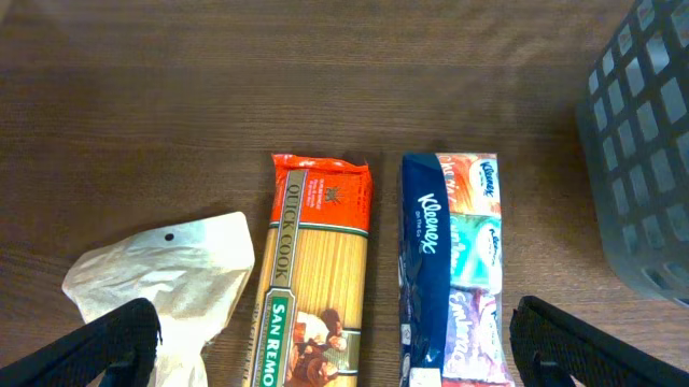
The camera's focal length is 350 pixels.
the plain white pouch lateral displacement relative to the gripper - 13.6 cm to the left
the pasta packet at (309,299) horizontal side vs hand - left
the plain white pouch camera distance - 28.9 cm
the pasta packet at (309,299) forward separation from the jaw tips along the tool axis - 13.2 cm
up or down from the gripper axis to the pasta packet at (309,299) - down
